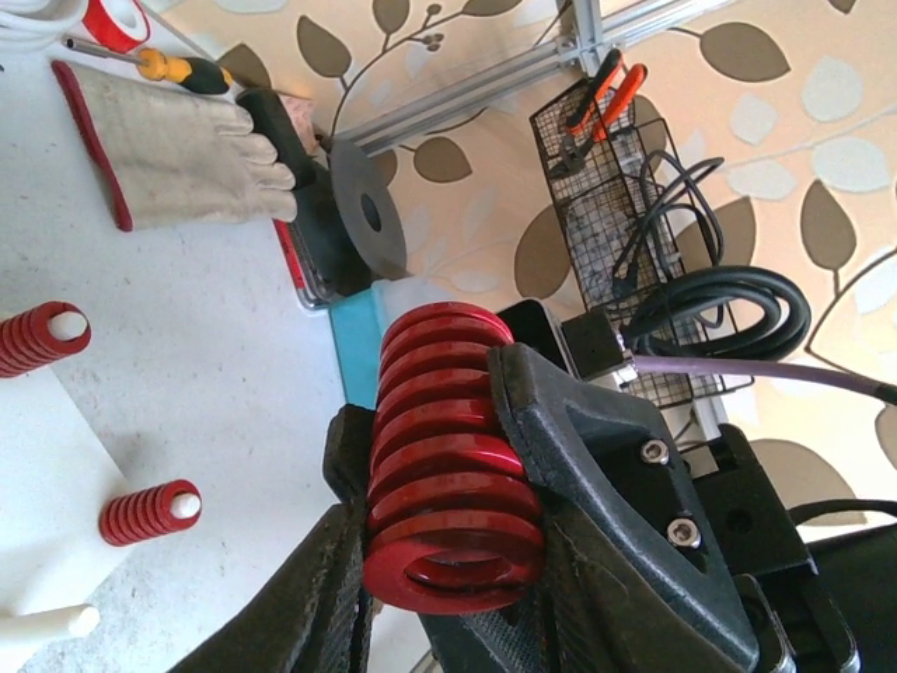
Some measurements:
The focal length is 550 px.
real length of the large spring at column 456, row 543 = 57 millimeters
the screwdriver at column 201, row 76 z distance from camera = 532 millimeters
